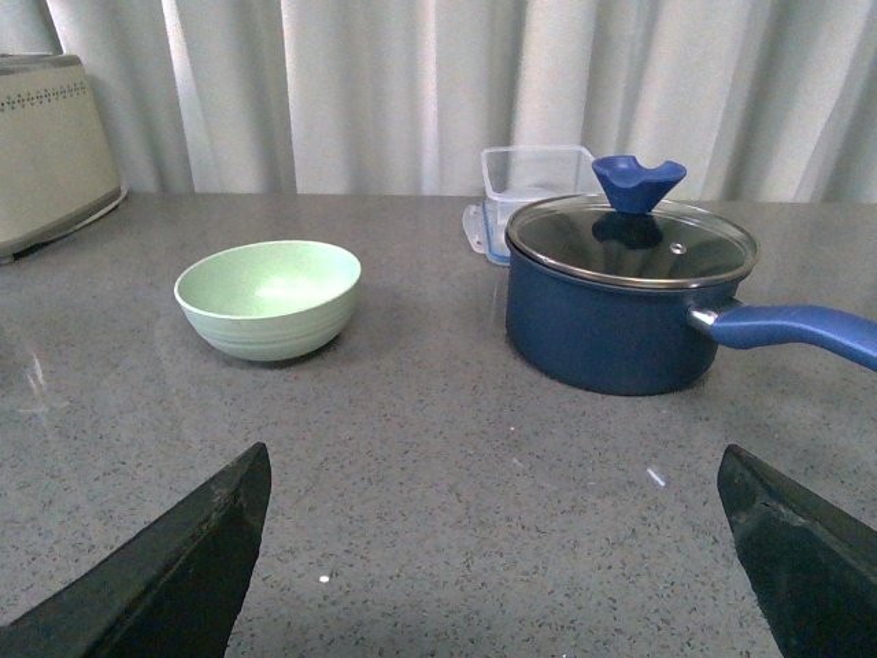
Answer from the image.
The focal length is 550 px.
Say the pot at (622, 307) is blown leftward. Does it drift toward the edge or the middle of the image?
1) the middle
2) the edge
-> 1) the middle
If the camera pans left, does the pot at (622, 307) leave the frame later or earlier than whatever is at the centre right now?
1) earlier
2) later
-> 1) earlier
